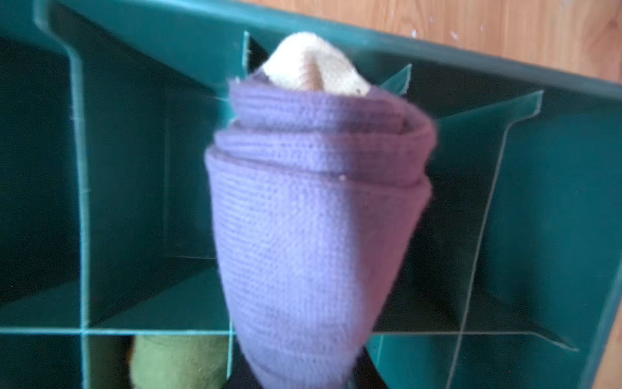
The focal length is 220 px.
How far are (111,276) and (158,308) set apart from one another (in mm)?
26

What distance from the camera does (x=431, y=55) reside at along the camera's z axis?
0.07 meters

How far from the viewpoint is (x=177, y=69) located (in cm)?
10.9

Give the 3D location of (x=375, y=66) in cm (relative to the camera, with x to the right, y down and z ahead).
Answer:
(2.8, -4.3, 8.3)

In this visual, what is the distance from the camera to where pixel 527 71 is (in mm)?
80

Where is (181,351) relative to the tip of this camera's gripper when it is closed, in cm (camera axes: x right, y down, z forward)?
(-5.9, 2.5, 1.2)

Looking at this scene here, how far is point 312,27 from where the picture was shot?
0.222 ft

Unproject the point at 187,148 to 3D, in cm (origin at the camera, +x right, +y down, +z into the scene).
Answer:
(-8.0, -2.5, 14.9)

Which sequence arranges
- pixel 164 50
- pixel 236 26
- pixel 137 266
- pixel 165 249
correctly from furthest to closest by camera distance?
pixel 165 249, pixel 137 266, pixel 164 50, pixel 236 26

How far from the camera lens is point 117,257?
10.6cm

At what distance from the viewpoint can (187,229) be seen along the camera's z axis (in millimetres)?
157

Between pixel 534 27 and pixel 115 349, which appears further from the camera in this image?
pixel 534 27

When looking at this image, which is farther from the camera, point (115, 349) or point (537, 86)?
point (115, 349)

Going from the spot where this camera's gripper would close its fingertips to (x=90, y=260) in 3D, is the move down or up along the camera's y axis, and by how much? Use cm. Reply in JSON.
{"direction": "up", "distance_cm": 2.2}

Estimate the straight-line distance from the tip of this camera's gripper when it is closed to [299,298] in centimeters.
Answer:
4.7

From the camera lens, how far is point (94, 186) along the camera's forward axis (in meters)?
0.09

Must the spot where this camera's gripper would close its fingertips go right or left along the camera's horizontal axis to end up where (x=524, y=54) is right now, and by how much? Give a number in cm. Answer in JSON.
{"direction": "right", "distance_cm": 17.5}

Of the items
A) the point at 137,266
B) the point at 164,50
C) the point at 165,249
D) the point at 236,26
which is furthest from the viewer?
the point at 165,249

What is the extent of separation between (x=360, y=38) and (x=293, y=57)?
2.3 centimetres

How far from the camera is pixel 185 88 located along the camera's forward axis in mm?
142

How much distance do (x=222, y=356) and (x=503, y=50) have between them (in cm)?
27.4

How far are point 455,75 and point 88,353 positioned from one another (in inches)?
7.34

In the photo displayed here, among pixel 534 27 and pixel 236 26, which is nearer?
pixel 236 26

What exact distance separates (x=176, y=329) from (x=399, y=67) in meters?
0.14

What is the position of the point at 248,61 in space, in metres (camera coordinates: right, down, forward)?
(-0.019, -0.042, 0.077)

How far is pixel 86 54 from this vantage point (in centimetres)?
8.1

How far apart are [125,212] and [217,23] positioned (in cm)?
9.7
